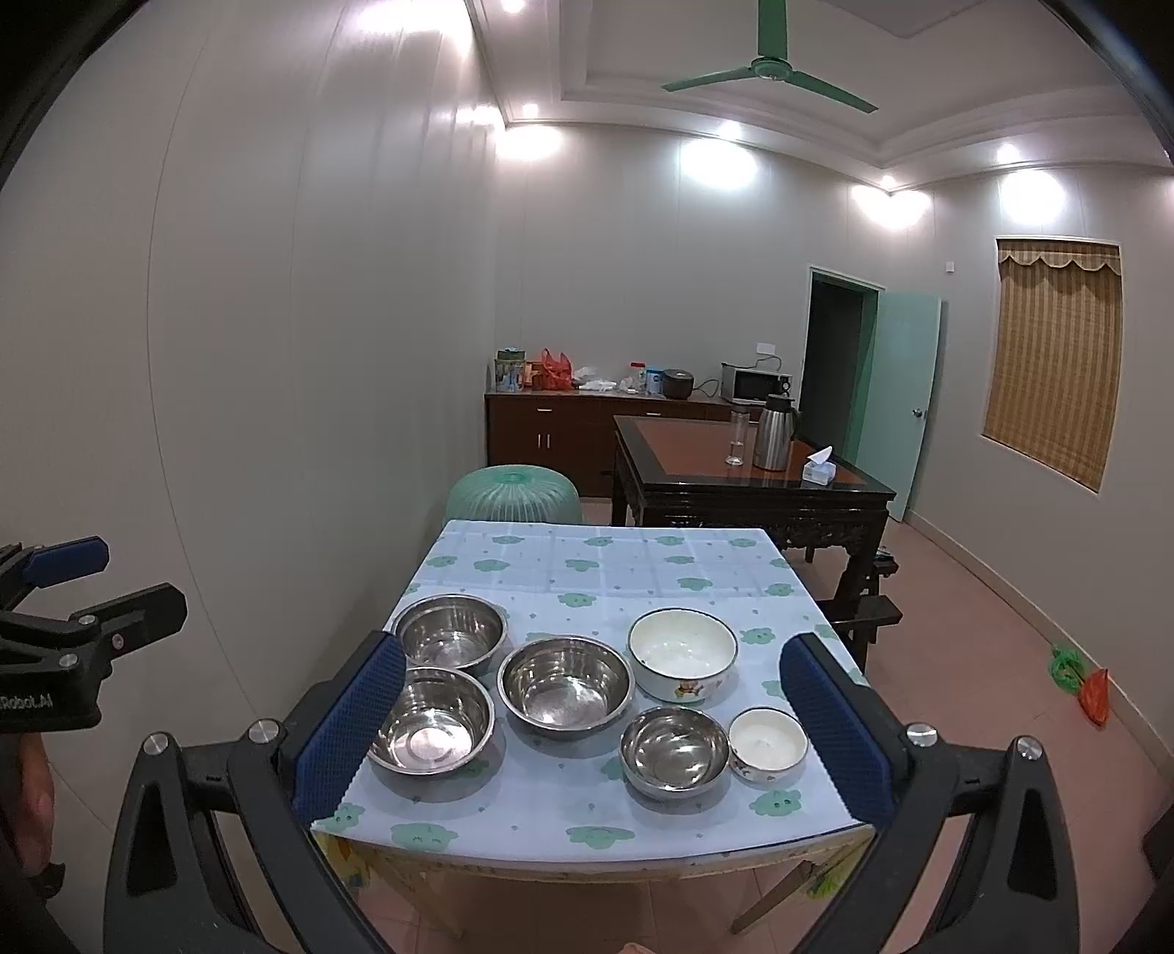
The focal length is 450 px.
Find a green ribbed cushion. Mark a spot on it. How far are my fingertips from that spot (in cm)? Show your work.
Where the fingertips would meet: at (595, 628), depth: about 12.9 cm
Green ribbed cushion: at (515, 492), depth: about 167.7 cm
Forward = object depth - fingertip depth = 167.7 - 12.9 = 154.8 cm
Right of the fingertips: about -28.7 cm
Down from the fingertips: about -8.1 cm
Straight-line distance = sqrt(forward^2 + right^2 + down^2) = sqrt(154.8^2 + (-28.7)^2 + (-8.1)^2) = 157.6 cm
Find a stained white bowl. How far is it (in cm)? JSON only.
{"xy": [682, 654], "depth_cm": 67.8}
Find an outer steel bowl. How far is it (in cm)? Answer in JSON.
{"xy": [674, 753], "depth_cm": 46.7}
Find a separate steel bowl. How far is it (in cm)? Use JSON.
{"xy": [438, 723], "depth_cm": 51.5}
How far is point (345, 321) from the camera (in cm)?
93.4
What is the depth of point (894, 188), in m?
2.654
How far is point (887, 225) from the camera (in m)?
2.939
